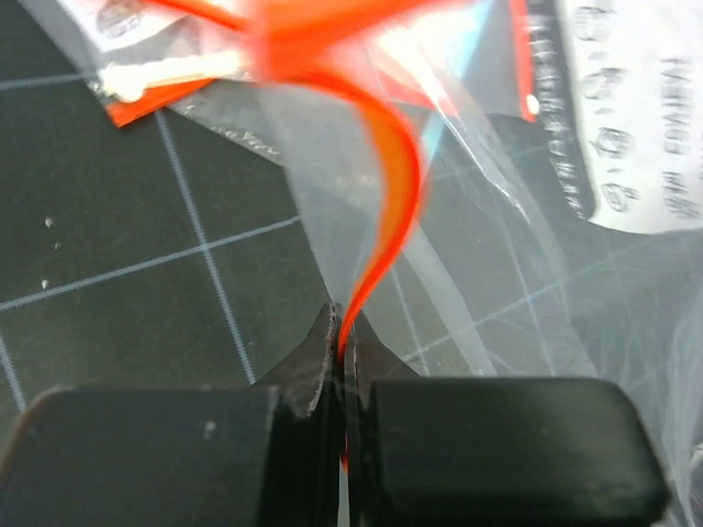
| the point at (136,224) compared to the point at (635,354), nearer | the point at (136,224) |
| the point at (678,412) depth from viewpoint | 38 cm |
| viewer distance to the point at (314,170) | 27 cm |
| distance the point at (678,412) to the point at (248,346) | 39 cm |
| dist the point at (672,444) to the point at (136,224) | 46 cm |
